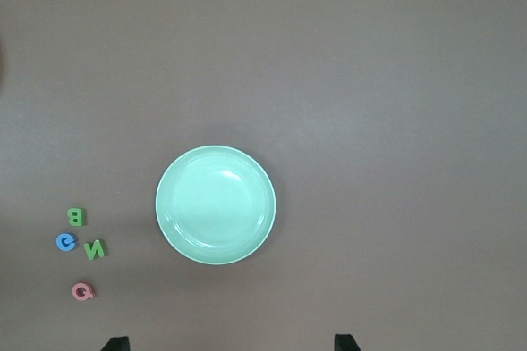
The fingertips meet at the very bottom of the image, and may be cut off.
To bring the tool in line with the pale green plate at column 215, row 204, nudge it left.
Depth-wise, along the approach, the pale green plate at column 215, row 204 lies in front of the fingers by 17.1 in.
